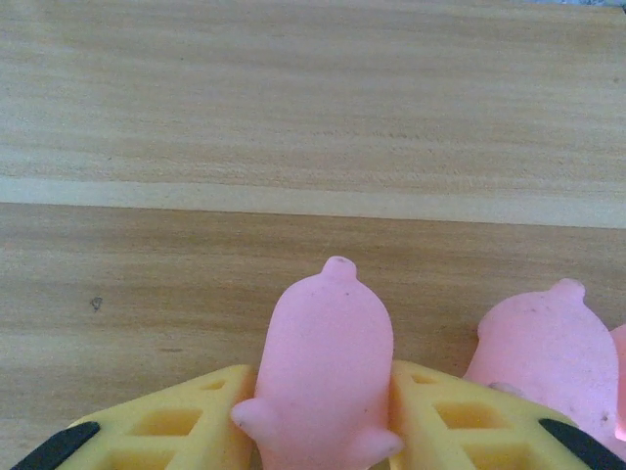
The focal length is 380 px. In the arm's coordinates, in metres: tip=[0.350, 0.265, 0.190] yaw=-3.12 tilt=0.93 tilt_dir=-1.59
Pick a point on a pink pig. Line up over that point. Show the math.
Pink pig: pixel (316, 413)
Where the gripper would land: (318, 380)
Offset right in the image ≈ -0.001 m
Offset up in the image ≈ -0.009 m
Image right, in the arm's axes = (cos(yaw), sin(yaw)) = (cos(-3.12), sin(-3.12)) = (-1.000, -0.022)
Image up, in the arm's axes = (-sin(yaw), cos(yaw)) = (0.022, -1.000)
Move = offset right * image right + offset up * image up = -0.001 * (-1.000, -0.022) + (-0.009) * (0.022, -1.000) = (0.001, 0.009) m
Target = tip + move = (0.350, 0.265) + (0.001, 0.009) = (0.351, 0.274) m
Length of the move = sqrt(0.001^2 + 0.009^2) = 0.009 m
Lined up before the move (within 0.02 m)? 0.009 < 0.02, so yes
